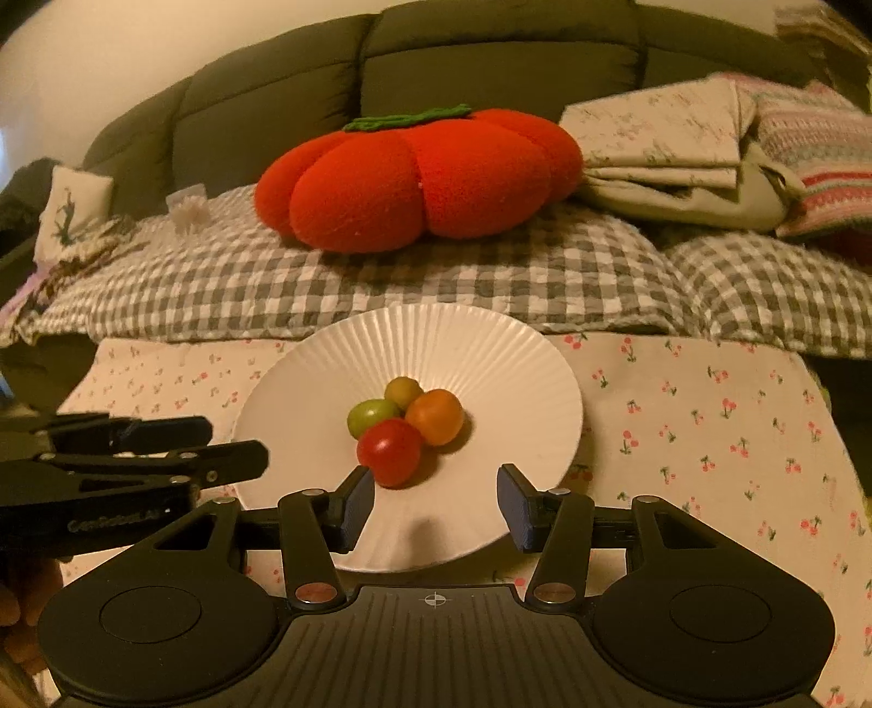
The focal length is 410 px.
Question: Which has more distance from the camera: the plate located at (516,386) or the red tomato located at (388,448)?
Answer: plate

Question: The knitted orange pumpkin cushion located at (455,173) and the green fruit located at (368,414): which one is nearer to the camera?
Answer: green fruit

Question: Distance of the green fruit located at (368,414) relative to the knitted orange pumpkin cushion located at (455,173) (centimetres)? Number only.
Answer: 20.7

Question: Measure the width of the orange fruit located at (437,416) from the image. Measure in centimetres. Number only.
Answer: 3.3

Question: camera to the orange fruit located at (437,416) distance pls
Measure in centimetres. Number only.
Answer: 24.1

